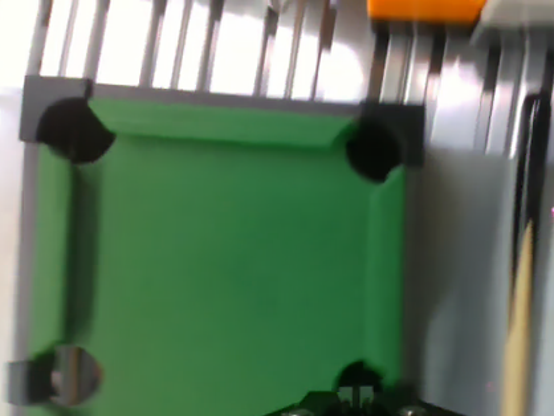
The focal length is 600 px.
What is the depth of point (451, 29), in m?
0.419
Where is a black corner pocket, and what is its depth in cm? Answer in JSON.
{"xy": [73, 131], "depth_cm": 36.3}
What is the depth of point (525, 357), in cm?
40.9
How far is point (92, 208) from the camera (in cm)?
36.3
